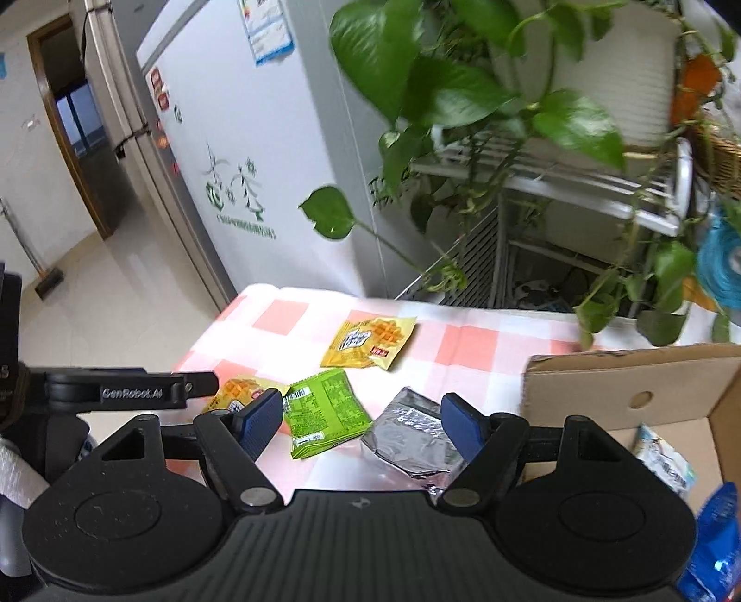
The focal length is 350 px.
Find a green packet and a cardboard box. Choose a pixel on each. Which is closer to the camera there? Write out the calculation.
Green packet: pixel (324, 408), depth ≈ 27.8 cm
Cardboard box: pixel (625, 385), depth ≈ 16.8 cm
Depths: 16.8 < 27.8
Closer to the camera: cardboard box
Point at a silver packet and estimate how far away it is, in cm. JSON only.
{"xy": [412, 435], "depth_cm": 22.4}
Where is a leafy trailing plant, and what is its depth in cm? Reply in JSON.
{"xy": [463, 93], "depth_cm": 16.9}
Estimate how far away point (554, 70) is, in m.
0.15
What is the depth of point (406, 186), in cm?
38.7
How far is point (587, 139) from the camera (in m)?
0.15
